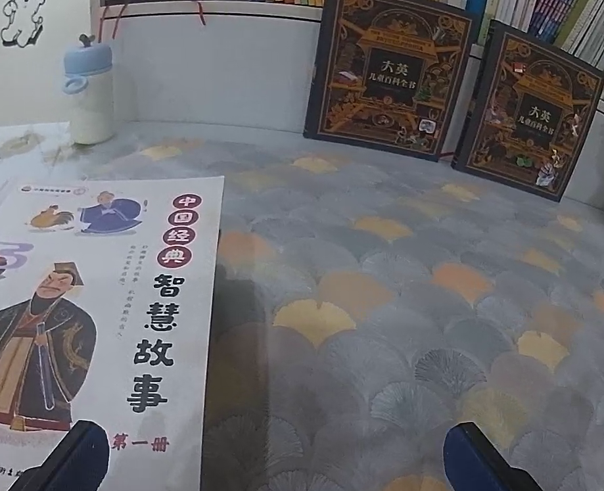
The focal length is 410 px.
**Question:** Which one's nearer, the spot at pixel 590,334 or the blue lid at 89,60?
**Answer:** I'd say the spot at pixel 590,334.

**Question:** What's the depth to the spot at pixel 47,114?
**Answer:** Depth: 188 centimetres.

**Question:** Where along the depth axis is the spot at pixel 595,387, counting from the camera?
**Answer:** 26 centimetres, roughly.

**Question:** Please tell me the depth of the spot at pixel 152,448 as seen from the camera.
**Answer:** Roughly 12 centimetres.

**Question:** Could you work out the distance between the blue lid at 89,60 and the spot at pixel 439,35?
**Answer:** Somewhere around 45 centimetres.

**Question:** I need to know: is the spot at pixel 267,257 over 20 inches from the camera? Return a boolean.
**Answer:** false

